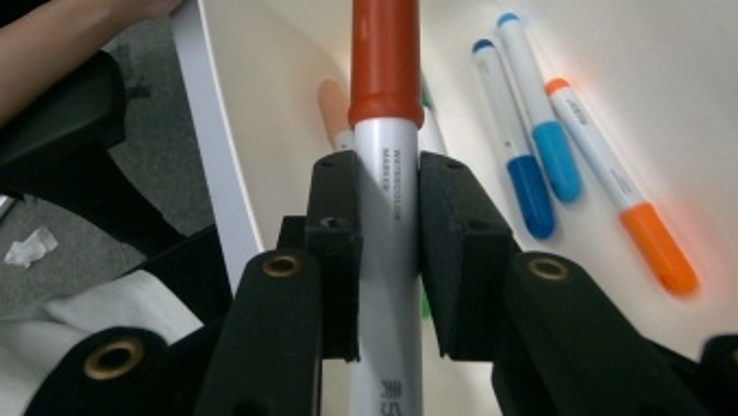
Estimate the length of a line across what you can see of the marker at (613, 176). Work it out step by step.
Physical span: about 13.0 cm
Endpoints: (553, 82), (687, 293)
Span in pixels = sqrt((687 - 553)^2 + (293 - 82)^2) = 250 px
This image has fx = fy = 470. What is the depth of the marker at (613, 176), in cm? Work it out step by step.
Depth = focal length * physical span / span in pixels = 470 * 13.0 / 250 = 24.4 cm
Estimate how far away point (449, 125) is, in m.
0.303
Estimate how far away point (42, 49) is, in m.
0.365
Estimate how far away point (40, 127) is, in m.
0.374
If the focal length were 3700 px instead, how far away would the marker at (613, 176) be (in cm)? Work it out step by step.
Depth = focal length * physical span / span in pixels = 3700 * 13.0 / 250 = 192.4 cm
